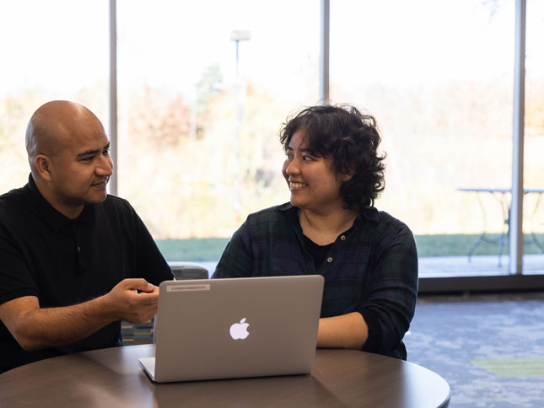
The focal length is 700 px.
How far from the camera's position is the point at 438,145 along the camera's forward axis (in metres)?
5.99

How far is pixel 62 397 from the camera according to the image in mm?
1495

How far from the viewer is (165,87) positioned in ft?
17.4

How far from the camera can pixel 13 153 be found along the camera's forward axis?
200 inches

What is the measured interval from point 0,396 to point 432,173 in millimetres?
4926

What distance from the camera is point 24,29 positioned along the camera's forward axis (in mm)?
5009

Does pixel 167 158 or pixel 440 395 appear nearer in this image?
pixel 440 395

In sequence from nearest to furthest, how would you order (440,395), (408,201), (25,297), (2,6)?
(440,395) → (25,297) → (2,6) → (408,201)

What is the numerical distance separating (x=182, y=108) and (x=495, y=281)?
3009 mm

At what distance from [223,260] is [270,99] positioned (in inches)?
138

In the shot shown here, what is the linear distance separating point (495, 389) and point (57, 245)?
97.8 inches

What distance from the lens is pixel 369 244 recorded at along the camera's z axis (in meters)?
2.12

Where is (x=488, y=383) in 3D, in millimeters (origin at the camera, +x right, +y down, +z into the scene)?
(1133, 942, 3678)

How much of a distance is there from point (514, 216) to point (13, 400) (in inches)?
207

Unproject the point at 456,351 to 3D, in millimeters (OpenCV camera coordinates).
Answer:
(1121, 898, 4270)

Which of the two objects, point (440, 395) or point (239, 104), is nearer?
point (440, 395)

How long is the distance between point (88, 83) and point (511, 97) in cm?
351

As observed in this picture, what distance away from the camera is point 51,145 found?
205 cm

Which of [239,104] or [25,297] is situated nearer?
[25,297]

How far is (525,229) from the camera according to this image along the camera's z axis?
607 centimetres

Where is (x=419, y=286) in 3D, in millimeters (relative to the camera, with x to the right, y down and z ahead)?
(1217, 678, 5801)

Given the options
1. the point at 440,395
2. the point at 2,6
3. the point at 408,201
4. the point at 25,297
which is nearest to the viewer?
the point at 440,395

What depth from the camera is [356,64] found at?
18.8 ft
